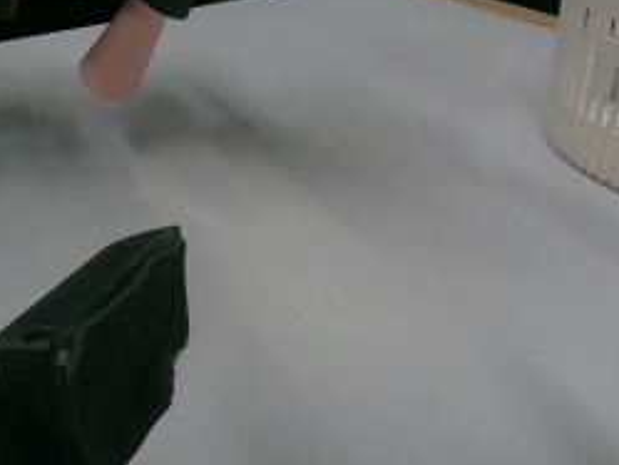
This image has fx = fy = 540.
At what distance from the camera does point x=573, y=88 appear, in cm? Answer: 26.3 centimeters from the camera.
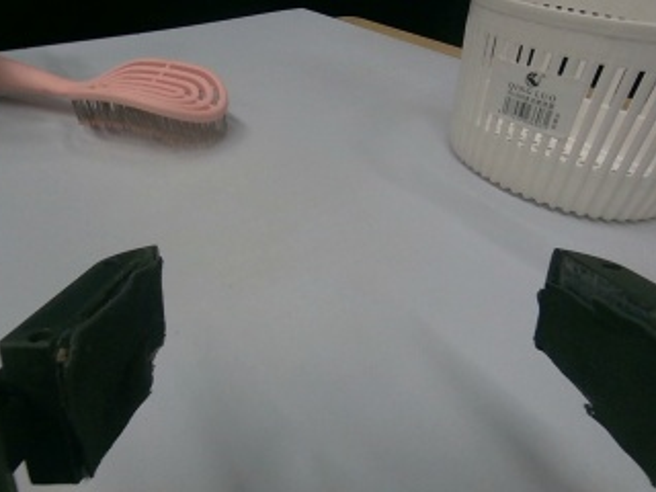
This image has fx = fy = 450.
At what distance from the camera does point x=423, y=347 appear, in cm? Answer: 18.4 centimeters from the camera.
